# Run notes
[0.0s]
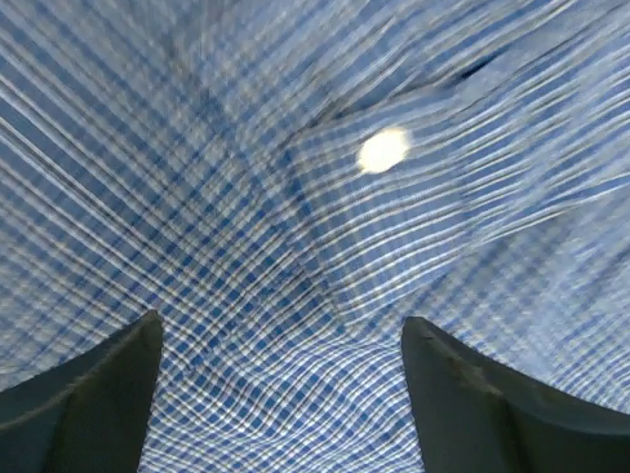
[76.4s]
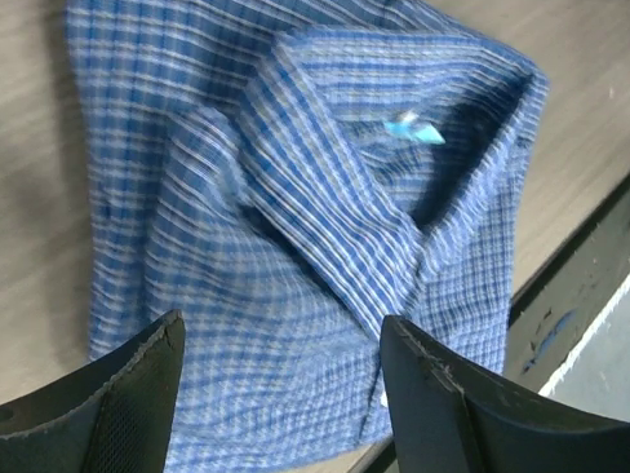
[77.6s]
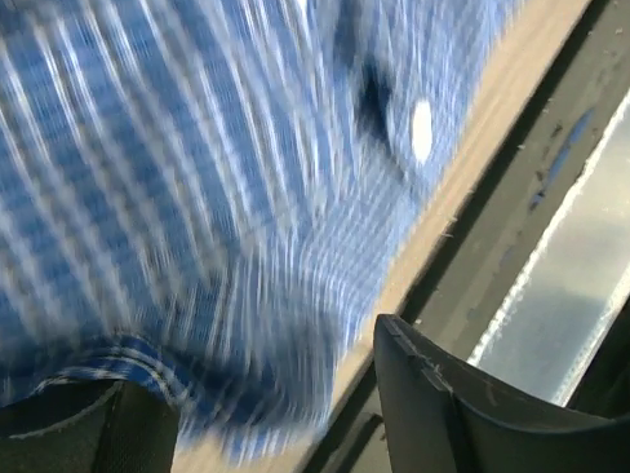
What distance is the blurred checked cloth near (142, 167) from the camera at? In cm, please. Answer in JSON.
{"result_cm": 12}
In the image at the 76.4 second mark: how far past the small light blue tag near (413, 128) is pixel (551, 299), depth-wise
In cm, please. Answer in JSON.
{"result_cm": 24}
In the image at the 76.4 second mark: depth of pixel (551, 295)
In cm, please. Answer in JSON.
{"result_cm": 46}
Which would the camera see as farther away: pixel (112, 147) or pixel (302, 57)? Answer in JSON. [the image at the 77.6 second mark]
{"result": "pixel (302, 57)"}
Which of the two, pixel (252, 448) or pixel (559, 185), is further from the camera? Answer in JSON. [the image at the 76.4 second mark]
{"result": "pixel (559, 185)"}
